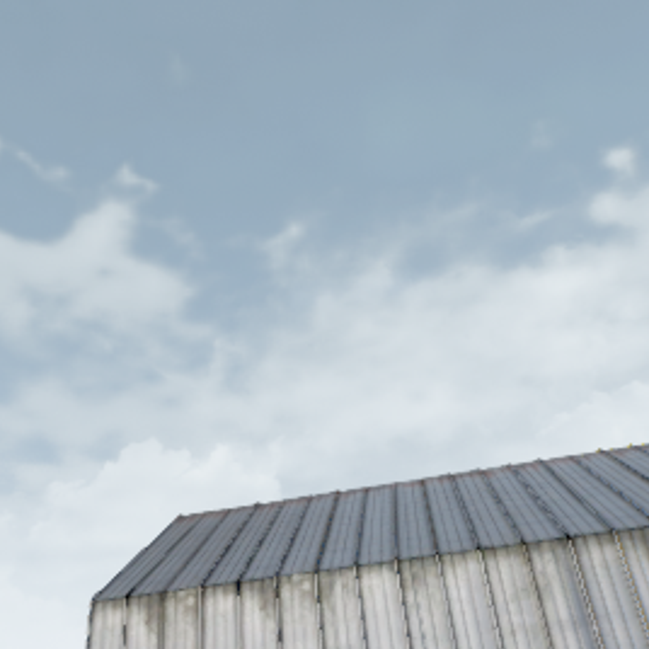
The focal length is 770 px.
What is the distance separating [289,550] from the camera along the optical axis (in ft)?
99.6

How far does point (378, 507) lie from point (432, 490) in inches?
121

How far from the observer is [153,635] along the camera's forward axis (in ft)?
87.1

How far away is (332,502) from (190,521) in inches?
299

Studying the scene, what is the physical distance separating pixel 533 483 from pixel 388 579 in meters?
11.0

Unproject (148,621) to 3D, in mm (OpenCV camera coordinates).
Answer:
(-6508, 11198, 26951)

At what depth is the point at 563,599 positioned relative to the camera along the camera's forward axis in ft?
82.7

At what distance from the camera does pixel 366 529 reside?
3174 cm

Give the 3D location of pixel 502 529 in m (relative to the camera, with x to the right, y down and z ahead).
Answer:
(6.41, 7.90, 28.66)

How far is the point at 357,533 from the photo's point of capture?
31.2 meters

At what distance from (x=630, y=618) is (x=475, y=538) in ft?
17.9

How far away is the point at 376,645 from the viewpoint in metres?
25.1

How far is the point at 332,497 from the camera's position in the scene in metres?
38.9

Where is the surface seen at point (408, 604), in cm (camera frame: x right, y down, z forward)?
(275, 982, 2587)

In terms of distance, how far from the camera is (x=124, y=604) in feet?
89.9

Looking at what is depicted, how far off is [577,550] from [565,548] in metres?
0.38

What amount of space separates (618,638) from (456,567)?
17.4 feet

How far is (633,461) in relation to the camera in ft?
118
